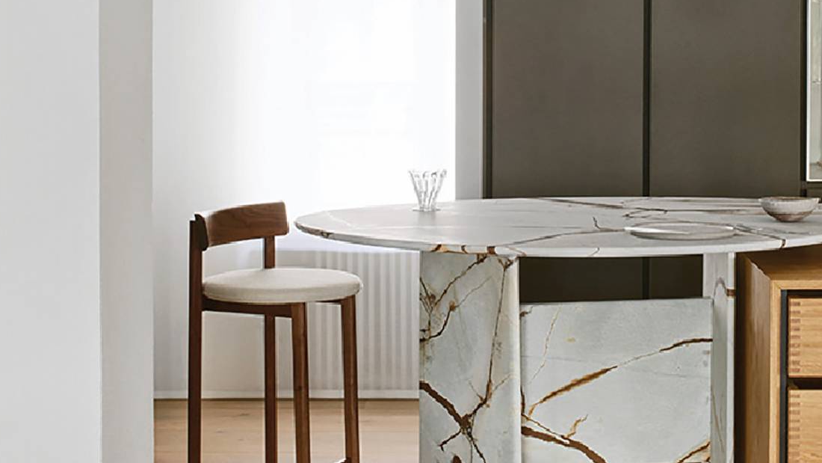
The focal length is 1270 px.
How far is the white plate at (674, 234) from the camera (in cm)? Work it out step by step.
Opposite edges: (627, 232), (736, 232)
Physical span ≈ 23.7 cm
Apparent span = 736 - 627 = 109 px
Depth = focal length × physical span / apparent span = 1270 × 23.7 / 109 = 276.1 cm
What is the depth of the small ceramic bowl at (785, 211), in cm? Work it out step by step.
Opposite edges: (760, 205), (818, 204)
Physical span ≈ 13.6 cm
Apparent span = √((818 - 760)² + (205 - 204)²) = 58 px
Depth = focal length × physical span / apparent span = 1270 × 13.6 / 58 = 297.8 cm
